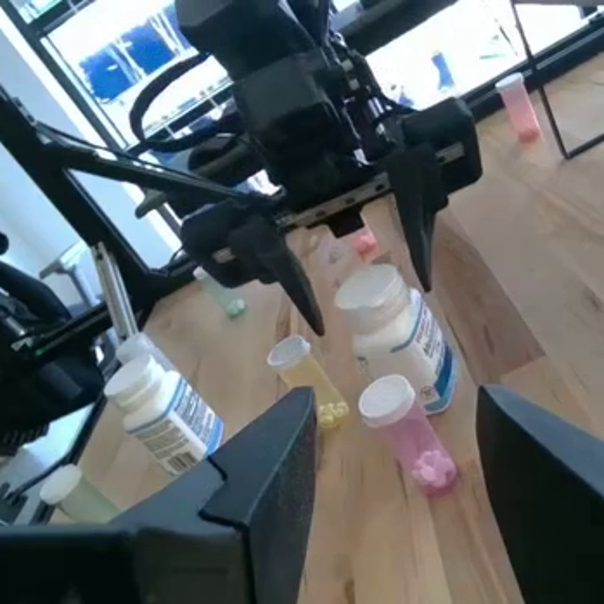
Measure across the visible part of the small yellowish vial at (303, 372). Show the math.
Actual size ≈ 7.0 cm
Opposite edges: (279, 341), (343, 423)
Apparent size = √((343 − 279)² + (423 − 341)²) = 104 px
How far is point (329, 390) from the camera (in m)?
0.357
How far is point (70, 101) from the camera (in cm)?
321.8
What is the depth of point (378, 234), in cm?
57.4
